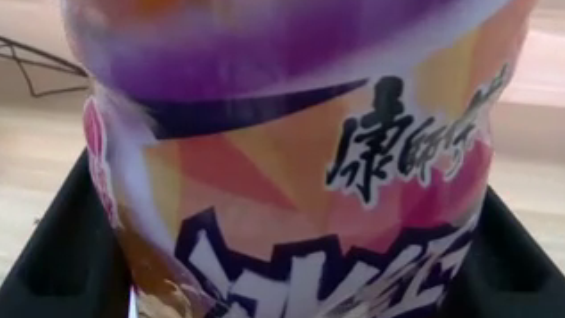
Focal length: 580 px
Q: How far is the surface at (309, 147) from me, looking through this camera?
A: It's roughly 6.8 centimeters from the lens.
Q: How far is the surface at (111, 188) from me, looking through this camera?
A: It's roughly 8.1 centimeters from the lens.
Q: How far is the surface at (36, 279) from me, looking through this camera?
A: It's roughly 8.1 centimeters from the lens.
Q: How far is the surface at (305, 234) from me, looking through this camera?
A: It's roughly 7.4 centimeters from the lens.
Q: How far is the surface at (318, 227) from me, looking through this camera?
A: It's roughly 7.4 centimeters from the lens.
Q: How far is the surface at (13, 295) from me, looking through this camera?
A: It's roughly 7.7 centimeters from the lens.
